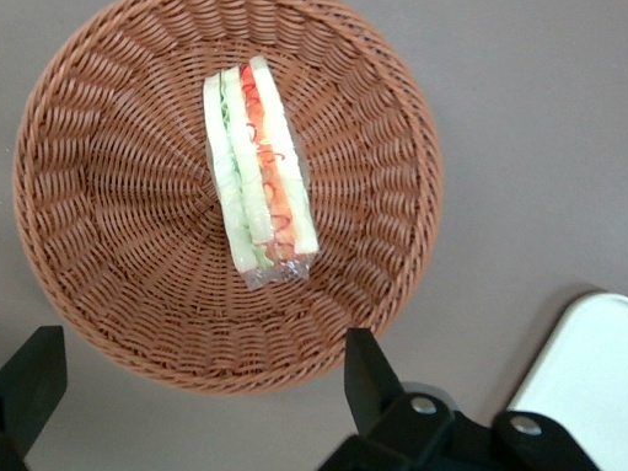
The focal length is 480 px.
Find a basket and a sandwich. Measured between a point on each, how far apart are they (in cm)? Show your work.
Basket: pixel (118, 250), depth ≈ 37.6 cm
Sandwich: pixel (259, 170), depth ≈ 26.6 cm
Offset across the image ≈ 12.3 cm
Depth offset = 37.6 - 26.6 = 11.0 cm
Straight-line distance = √(offset across the image² + depth offset²) = √(12.3² + 11.0²) = 16.5 cm
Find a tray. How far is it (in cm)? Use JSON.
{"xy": [591, 385], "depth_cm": 39.4}
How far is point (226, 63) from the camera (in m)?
0.347
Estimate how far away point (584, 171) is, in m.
0.370
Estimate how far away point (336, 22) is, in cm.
30.0
